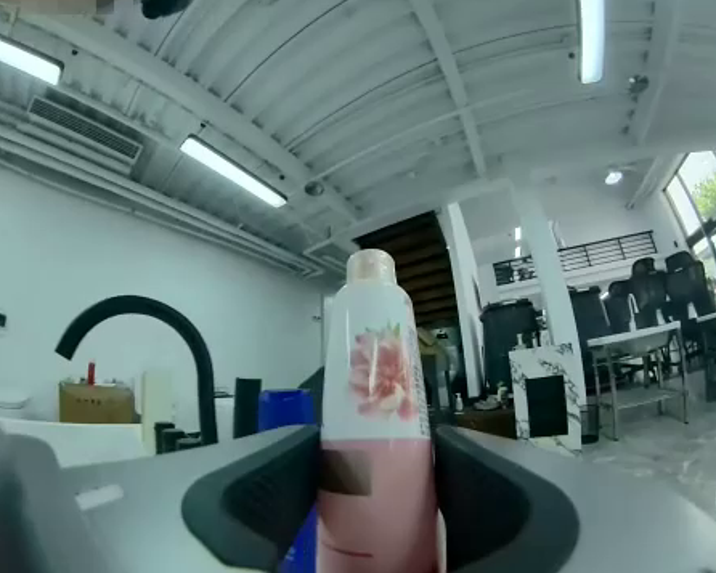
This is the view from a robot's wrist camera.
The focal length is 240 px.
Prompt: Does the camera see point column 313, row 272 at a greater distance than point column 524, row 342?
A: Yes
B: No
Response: A: Yes

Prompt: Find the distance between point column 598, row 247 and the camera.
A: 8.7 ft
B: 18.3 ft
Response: B: 18.3 ft

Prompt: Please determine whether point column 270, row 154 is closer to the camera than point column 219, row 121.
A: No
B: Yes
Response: A: No

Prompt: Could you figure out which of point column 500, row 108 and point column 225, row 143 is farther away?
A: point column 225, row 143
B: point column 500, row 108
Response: A: point column 225, row 143

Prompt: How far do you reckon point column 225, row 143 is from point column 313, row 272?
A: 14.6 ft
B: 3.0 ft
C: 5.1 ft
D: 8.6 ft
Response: D: 8.6 ft

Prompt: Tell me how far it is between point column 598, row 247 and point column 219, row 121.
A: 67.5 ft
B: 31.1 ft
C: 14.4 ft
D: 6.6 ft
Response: B: 31.1 ft

